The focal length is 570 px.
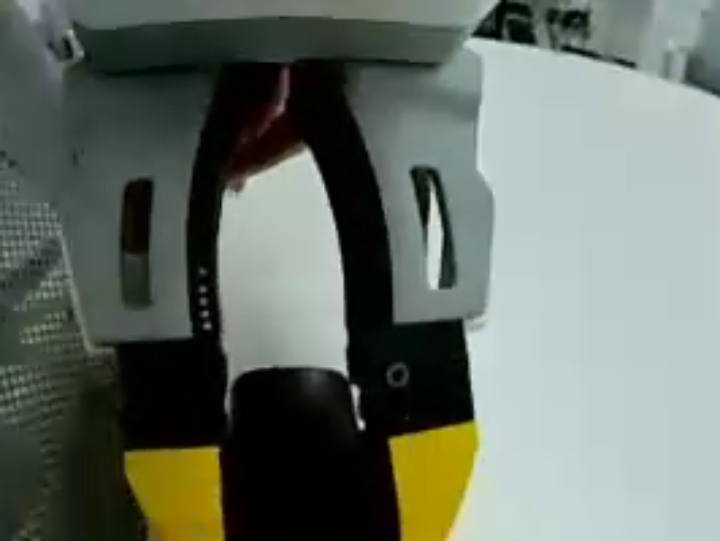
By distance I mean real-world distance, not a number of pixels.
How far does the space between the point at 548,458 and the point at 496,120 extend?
0.32m

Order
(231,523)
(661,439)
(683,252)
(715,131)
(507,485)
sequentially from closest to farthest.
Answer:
(231,523) → (507,485) → (661,439) → (683,252) → (715,131)

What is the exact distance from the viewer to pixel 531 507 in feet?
0.52

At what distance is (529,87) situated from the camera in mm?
527

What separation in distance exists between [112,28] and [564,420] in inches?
7.08

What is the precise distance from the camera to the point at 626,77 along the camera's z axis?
68.5 centimetres

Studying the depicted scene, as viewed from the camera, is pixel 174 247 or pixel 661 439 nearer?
pixel 174 247

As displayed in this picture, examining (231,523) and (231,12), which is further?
(231,523)

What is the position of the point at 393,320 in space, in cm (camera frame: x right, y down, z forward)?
(0.8, 1.1, 12.8)

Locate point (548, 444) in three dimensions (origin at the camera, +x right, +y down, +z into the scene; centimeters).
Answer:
(6.4, 5.6, 17.9)

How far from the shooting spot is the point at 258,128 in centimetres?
14.6

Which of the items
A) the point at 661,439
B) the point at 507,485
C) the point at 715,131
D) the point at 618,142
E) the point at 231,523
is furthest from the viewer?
the point at 715,131

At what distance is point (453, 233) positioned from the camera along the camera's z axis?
0.427ft

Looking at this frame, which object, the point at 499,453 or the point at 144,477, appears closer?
the point at 144,477

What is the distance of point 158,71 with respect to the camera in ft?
0.38

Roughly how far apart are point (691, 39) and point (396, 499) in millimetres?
2539

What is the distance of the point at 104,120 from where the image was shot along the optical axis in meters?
0.11

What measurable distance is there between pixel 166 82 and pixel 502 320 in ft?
0.53

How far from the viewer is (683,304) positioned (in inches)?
10.22

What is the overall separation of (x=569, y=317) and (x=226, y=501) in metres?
0.17

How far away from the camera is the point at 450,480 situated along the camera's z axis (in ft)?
0.42

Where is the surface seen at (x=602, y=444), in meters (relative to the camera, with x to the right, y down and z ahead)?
(0.086, 0.056, 0.181)

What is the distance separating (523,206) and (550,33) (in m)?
1.92
